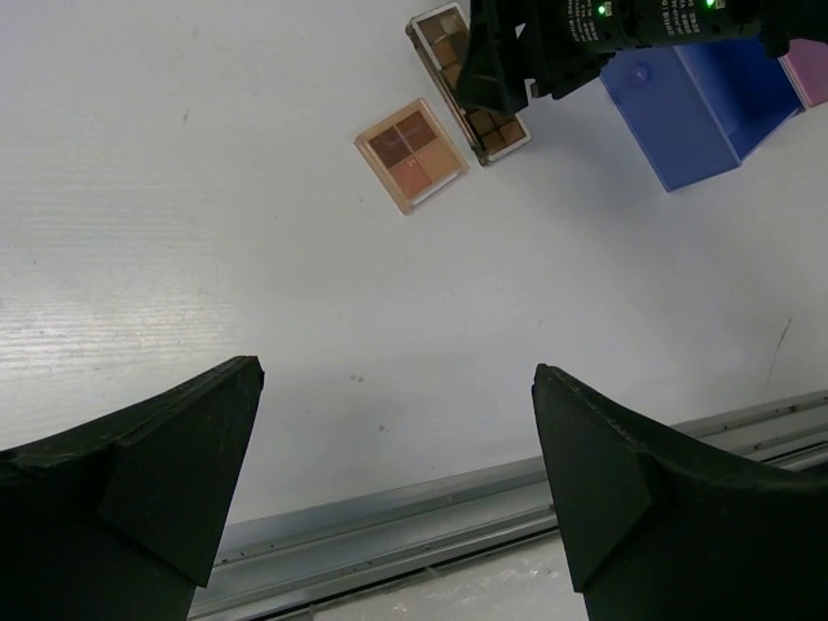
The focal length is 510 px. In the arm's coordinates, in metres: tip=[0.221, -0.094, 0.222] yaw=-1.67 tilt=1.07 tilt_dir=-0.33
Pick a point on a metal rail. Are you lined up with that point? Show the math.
Metal rail: pixel (427, 518)
Where the gripper would land if it went straight down: (285, 378)
Gap right in the image ≈ 0.109 m
Gap up in the image ≈ -0.102 m
Image right, in the arm's axes = (cos(yaw), sin(yaw)) = (cos(-1.67), sin(-1.67)) = (-0.099, -0.995)
Image up, in the arm's axes = (-sin(yaw), cos(yaw)) = (0.995, -0.099)
Move = gap right · image right + gap up · image up = 0.109 · (-0.099, -0.995) + (-0.102) · (0.995, -0.099) = (-0.112, -0.098) m
New position = tip + move = (0.221, -0.094) + (-0.112, -0.098) = (0.109, -0.192) m
Distance to move = √((-0.112)² + (-0.098)²) = 0.149 m
Lined up (within 0.02 m)? 0.149 ≥ 0.02, so no
